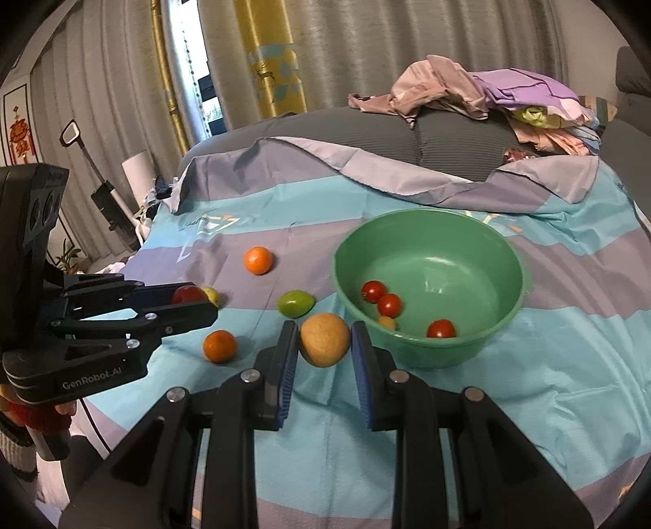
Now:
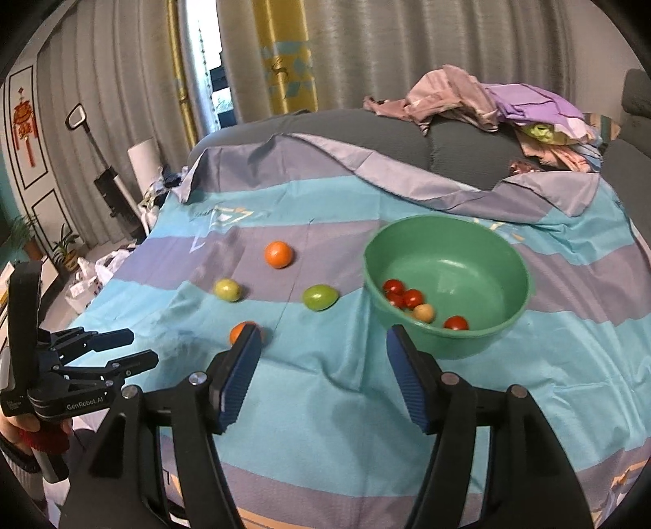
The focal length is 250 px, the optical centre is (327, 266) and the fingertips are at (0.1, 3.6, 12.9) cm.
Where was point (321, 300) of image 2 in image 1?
[295, 306]
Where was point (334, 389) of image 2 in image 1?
[298, 403]
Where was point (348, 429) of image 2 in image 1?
[312, 445]
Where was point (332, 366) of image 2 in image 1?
[299, 378]
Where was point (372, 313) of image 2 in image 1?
[347, 319]
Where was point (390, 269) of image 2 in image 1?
[370, 270]
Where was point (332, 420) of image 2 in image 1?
[296, 435]
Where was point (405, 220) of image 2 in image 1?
[382, 217]
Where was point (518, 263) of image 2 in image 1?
[511, 256]
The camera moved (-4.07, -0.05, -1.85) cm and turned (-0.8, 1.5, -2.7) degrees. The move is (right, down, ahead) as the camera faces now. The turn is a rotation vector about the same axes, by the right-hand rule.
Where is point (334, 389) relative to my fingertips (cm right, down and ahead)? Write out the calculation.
In image 1: (298, 403)
Lens distortion: too large to triangulate
Estimated depth ≈ 20.3 cm
Right of the camera ≈ 0.7 cm
Down from the camera ≈ 10.9 cm
Offset = (right, down, depth) − fingertips = (0.7, 10.9, 20.3) − (0.1, 3.6, 12.9) = (0.6, 7.3, 7.4) cm
Between the fingers? no
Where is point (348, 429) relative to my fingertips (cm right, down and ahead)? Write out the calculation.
In image 1: (312, 445)
Lens distortion: too large to triangulate
Estimated depth ≈ 18.3 cm
Right of the camera ≈ 1.8 cm
Down from the camera ≈ 14.1 cm
Offset = (right, down, depth) − fingertips = (1.8, 14.1, 18.3) − (0.1, 3.6, 12.9) = (1.7, 10.5, 5.4) cm
Between the fingers? no
